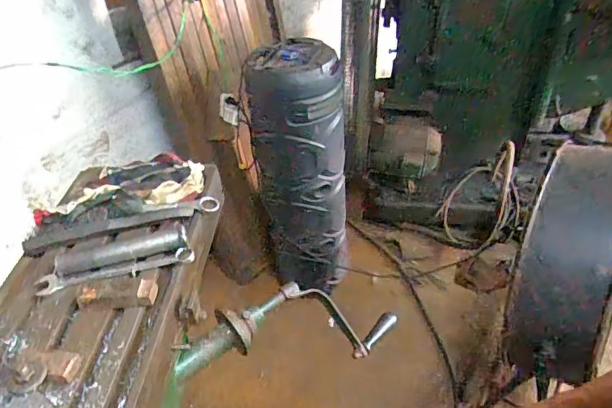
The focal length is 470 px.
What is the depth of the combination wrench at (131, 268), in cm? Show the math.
Opposite edges: (36, 287), (192, 251)
True size across the line of sight ≈ 23.1 cm
Apparent size = √((192 - 36)² + (287 - 251)²) = 160 px
Distance from the camera = focal length × true size / apparent size = 470 × 23.1 / 160 = 67.9 cm
